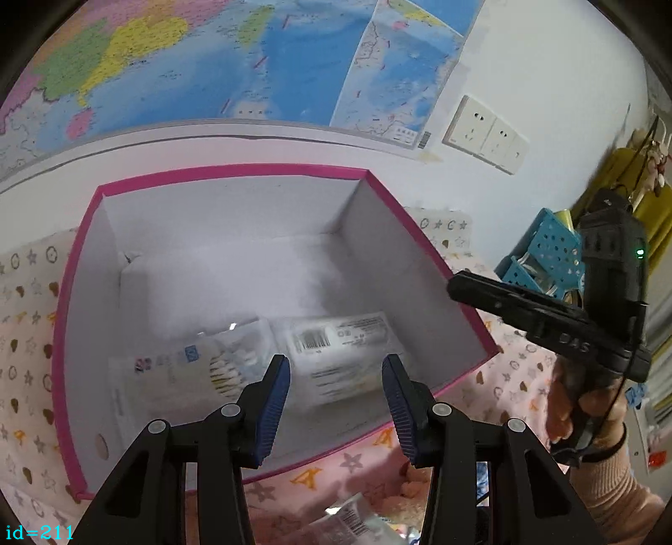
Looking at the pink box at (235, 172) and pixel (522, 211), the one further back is pixel (522, 211).
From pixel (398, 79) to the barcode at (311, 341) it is 30.3 cm.
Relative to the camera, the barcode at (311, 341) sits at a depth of 23.9 cm.
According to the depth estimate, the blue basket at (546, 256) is 61.4 cm from the camera.
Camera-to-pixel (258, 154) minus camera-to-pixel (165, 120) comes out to 7.9 cm.
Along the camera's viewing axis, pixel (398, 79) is 21.2 cm out.
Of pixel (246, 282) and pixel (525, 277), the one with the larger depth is pixel (525, 277).
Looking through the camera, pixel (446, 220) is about 42.5 cm away.
